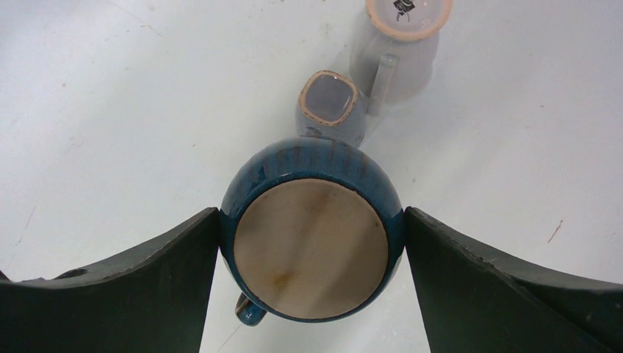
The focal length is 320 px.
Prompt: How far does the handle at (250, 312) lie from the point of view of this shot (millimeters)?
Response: About 148 mm from the camera.

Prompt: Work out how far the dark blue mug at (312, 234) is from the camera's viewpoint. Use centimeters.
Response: About 12.1 cm from the camera.

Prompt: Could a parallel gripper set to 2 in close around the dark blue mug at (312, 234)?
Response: no

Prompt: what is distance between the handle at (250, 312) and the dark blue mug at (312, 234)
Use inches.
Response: It's about 2.3 in.

